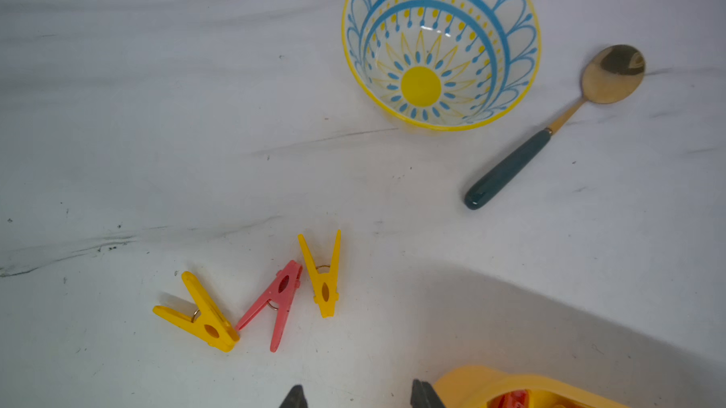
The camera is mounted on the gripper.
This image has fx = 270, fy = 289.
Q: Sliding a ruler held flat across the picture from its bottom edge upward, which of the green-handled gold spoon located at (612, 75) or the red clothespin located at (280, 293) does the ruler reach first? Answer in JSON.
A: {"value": "the red clothespin"}
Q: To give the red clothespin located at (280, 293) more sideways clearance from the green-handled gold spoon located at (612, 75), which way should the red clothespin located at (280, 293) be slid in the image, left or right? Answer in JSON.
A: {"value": "left"}
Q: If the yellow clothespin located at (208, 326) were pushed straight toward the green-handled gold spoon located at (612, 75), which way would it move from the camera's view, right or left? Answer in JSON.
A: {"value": "right"}
